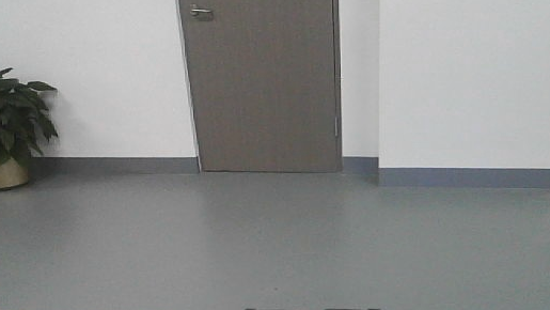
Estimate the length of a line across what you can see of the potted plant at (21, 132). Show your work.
Real size: about 59.7 cm
Edges: (21, 83), (21, 184)
Size in pixels = 184 - 83 = 101 px
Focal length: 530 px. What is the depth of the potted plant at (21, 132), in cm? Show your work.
Distance = focal length * real size / size in pixels = 530 * 59.7 / 101 = 313.3 cm
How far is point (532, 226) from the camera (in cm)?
235.9
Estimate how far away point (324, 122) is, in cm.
311.8
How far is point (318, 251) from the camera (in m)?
2.23
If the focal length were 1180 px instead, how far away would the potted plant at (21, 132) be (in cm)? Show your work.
Distance = focal length * real size / size in pixels = 1180 * 59.7 / 101 = 697.5 cm
